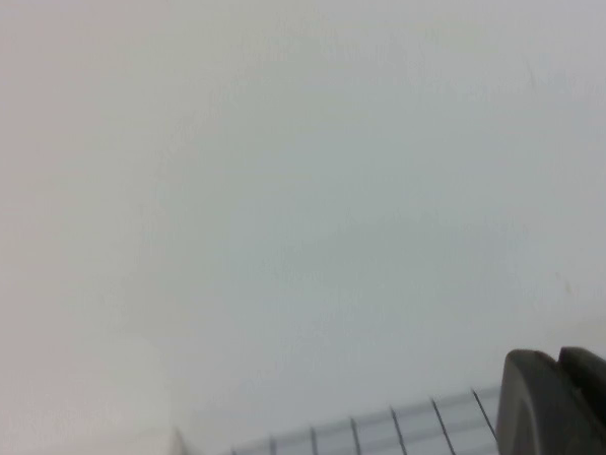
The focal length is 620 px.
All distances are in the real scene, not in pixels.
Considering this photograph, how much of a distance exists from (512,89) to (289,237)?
0.26 metres

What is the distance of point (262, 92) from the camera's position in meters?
0.57

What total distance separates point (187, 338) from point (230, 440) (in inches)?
5.81

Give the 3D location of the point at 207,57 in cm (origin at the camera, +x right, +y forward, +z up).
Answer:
(-8.4, 55.0, 15.0)

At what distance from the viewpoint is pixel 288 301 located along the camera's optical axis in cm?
65.5

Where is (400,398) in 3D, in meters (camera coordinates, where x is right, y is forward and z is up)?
(0.114, 0.723, -0.201)

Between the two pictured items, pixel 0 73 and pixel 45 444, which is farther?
pixel 45 444

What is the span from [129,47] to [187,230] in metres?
0.18

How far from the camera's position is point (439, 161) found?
611 millimetres

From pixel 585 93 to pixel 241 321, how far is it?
413 millimetres

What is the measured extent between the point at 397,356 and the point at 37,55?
473 millimetres

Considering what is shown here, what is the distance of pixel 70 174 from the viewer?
57.8 centimetres

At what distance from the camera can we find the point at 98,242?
0.61m

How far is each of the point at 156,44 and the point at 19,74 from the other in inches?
4.70

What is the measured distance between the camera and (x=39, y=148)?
1.857ft

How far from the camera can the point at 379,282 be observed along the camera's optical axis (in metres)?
0.66

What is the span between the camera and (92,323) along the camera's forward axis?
0.64 meters

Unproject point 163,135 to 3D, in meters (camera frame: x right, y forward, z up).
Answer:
(-0.128, 0.574, 0.085)

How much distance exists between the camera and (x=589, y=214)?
0.65 metres
